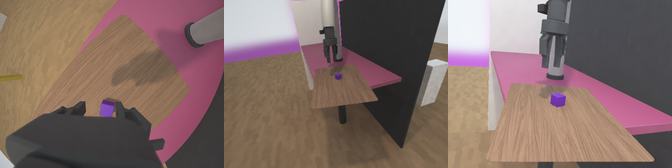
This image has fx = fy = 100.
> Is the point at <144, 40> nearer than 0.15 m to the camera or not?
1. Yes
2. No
2
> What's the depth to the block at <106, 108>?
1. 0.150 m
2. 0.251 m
2
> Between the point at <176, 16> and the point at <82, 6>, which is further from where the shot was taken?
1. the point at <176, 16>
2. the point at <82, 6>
2
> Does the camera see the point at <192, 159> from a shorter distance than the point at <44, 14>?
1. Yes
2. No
1
